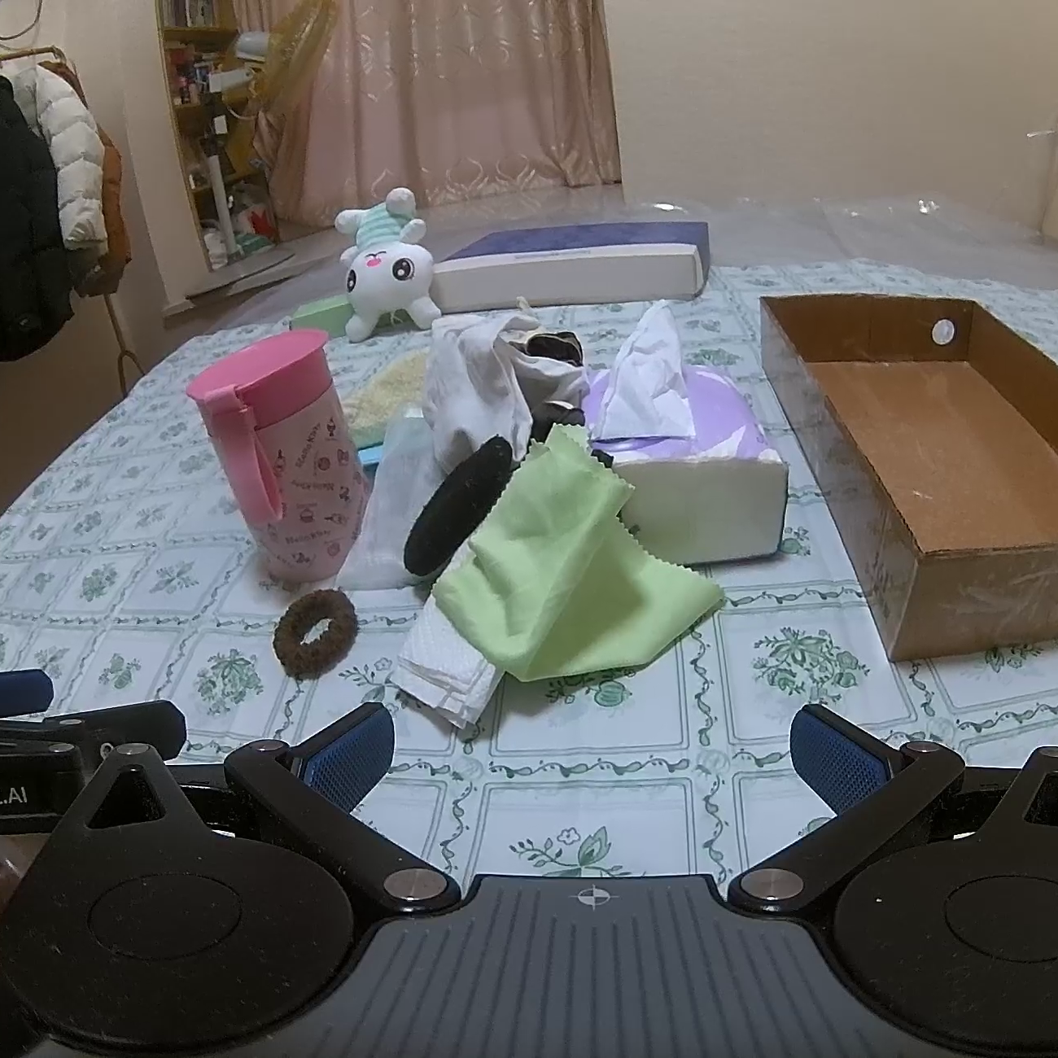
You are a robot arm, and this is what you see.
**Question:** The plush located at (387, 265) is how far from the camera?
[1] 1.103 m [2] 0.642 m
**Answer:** 2

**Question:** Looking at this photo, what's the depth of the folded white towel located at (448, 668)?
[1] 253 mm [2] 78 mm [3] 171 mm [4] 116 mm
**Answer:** 1

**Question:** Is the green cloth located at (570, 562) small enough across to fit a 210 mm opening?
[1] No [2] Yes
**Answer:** 2

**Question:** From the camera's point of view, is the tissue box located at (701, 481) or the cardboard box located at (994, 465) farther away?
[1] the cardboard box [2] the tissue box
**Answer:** 1

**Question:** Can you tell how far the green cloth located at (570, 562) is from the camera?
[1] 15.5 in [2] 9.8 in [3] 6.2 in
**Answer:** 2

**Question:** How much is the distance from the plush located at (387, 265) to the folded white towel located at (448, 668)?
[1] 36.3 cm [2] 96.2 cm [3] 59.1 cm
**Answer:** 3

